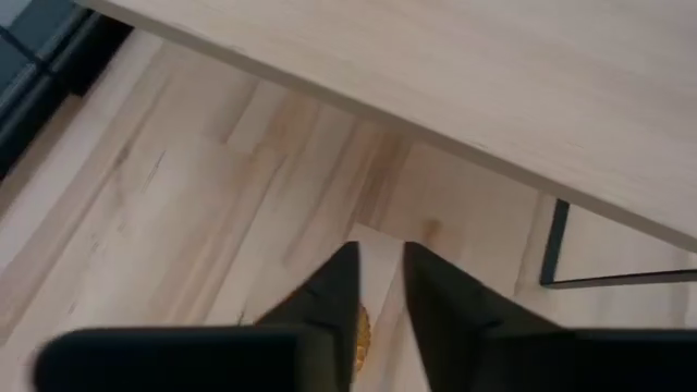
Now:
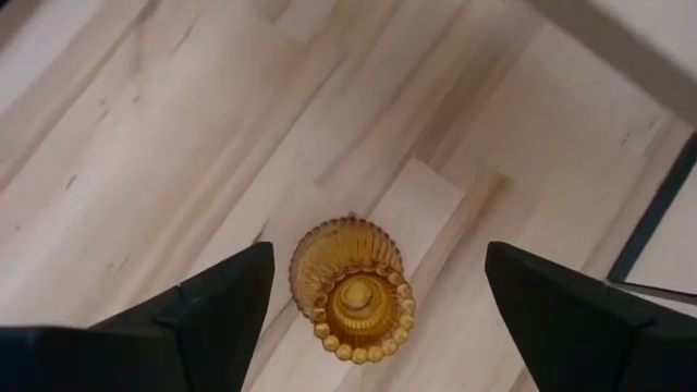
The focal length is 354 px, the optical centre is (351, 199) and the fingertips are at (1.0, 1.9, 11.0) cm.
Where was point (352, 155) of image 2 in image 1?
[306, 231]
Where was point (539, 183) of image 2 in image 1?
[462, 220]
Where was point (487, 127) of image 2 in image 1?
[409, 186]
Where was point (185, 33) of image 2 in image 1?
[154, 166]
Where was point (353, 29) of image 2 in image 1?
[287, 136]
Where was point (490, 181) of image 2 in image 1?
[422, 228]
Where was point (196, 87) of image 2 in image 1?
[170, 207]
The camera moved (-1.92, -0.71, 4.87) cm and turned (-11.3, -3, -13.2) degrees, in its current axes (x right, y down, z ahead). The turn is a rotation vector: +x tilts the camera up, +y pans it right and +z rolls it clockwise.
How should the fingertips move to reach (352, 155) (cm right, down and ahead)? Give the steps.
In image 1: (306, 231)
Lens distortion: small
Corrected for the turn = (306, 231) rotated by (11.3, 3, 13.2) degrees = (326, 153)
Disparity in x = 326 - 352 = -26 px
Pixels from centre = 326 - 351 = -25 px
Depth = (focal length · move right - pixels from centre · move ahead) / disparity = (354 · (-1.92) - (-25) · 4.87) / (-26) = (-679.68 - (-121.75)) / (-26) = -557.93 / (-26) = 21.5 cm
Right of the camera = (x - centre x) · depth / focal length = (352 - 351) · 21.5 / 354 = 0.1 cm
Down from the camera = (y - centre y) · depth / focal length = (155 - 199) · 21.5 / 354 = -2.7 cm
Offset = (right, down, depth) - fingertips = (0.1, -2.7, 21.5) - (1.0, 1.9, 11.0) = (-0.9, -4.6, 10.5) cm
Between the fingers? no
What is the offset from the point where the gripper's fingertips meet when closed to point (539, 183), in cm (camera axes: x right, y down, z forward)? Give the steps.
In image 1: (462, 220)
Lens distortion: small
Corrected for the turn = (462, 220) rotated by (11.3, 3, 13.2) degrees = (483, 178)
Disparity in x = 483 - 539 = -56 px
Pixels from centre = 483 - 351 = 132 px
Depth = (focal length · move right - pixels from centre · move ahead) / disparity = (354 · (-1.92) - 132 · 4.87) / (-56) = (-679.68 - 642.84) / (-56) = -1322.52 / (-56) = 23.6 cm
Right of the camera ≈ 12.7 cm
Down from the camera ≈ -1.1 cm
Offset = (right, down, depth) - fingertips = (12.7, -1.1, 23.6) - (1.0, 1.9, 11.0) = (11.7, -3.0, 12.6) cm
Between the fingers? no
